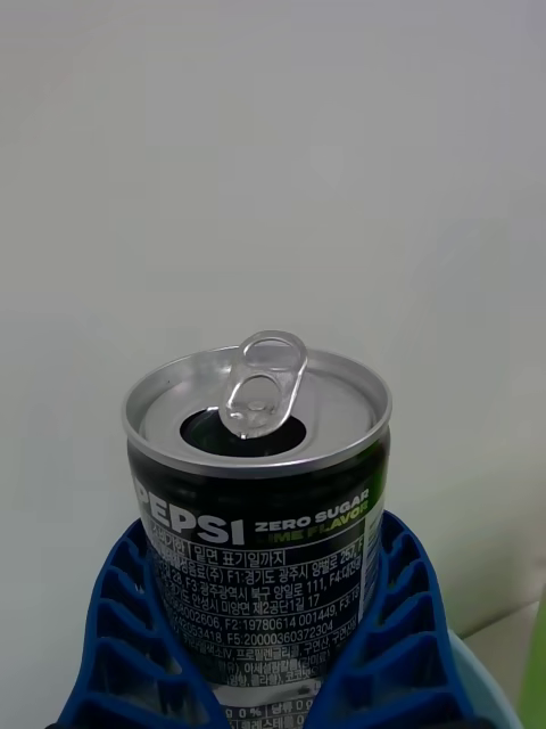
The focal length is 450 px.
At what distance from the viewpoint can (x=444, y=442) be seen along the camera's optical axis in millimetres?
316

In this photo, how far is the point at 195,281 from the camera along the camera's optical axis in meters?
0.217

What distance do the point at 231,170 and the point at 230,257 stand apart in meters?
0.040

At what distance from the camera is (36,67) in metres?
0.169

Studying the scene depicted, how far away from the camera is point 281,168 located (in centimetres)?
21.4

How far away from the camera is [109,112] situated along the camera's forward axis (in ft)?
0.598

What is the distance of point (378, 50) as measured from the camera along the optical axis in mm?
212

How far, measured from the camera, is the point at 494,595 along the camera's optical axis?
0.421 metres

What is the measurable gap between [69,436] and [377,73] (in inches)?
9.13

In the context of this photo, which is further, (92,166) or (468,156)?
(468,156)

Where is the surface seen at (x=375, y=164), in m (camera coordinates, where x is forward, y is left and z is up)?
(0.230, -0.054, 0.105)

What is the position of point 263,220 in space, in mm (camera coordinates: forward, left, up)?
(219, 4, 72)

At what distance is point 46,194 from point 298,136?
0.382 feet

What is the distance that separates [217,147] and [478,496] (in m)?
0.317

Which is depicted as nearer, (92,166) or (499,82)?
(92,166)

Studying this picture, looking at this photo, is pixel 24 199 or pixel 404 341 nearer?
pixel 24 199

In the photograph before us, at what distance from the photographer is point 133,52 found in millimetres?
178

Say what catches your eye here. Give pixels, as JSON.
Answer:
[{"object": "can", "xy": [258, 513]}]
